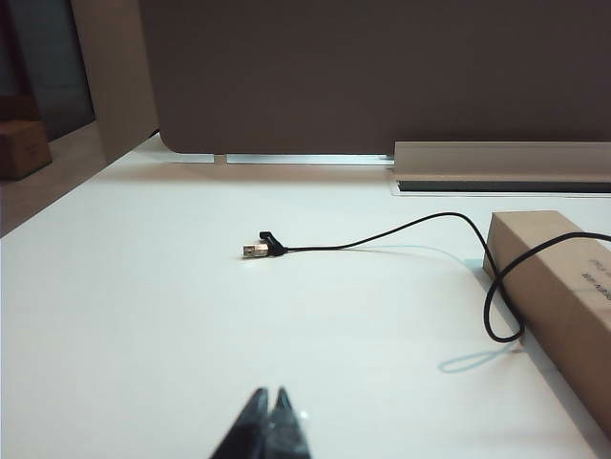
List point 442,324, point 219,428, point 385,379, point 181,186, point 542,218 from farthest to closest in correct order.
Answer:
point 181,186 → point 542,218 → point 442,324 → point 385,379 → point 219,428

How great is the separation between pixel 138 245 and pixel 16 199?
2.73 m

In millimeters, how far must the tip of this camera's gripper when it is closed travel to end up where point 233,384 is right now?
246

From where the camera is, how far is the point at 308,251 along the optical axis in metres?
0.51

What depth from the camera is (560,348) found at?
1.079 feet

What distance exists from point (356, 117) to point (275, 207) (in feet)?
0.82

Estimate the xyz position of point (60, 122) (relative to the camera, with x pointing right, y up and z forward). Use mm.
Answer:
(-2184, 929, 3760)

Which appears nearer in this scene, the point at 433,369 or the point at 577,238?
the point at 433,369

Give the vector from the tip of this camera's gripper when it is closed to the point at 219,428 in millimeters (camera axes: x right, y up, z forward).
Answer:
(-53, -93, 193)

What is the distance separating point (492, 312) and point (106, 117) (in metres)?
2.61

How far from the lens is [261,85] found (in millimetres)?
743

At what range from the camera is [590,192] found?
673mm

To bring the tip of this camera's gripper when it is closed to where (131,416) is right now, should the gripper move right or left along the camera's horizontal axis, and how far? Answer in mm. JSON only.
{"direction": "left", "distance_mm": 116}

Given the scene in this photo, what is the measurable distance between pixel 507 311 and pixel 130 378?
0.33m

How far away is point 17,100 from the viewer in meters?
3.24

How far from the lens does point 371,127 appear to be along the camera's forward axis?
770 mm

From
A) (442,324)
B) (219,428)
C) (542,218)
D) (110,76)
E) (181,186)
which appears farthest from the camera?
(110,76)

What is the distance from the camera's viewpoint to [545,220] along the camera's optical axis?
42.5cm

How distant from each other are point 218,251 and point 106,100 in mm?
2337

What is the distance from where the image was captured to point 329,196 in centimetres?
66.5

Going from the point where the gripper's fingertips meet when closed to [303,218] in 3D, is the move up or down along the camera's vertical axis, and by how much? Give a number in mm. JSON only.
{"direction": "up", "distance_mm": 55}

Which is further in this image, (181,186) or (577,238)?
(181,186)

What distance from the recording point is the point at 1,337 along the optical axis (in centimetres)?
37.4

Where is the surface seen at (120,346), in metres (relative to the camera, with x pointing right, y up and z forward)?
(-0.160, -0.096, 0.362)

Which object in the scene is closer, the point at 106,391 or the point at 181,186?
the point at 106,391

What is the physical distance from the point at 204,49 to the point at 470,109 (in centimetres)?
45.8

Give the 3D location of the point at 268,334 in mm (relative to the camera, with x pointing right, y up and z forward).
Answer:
(-39, -89, 375)
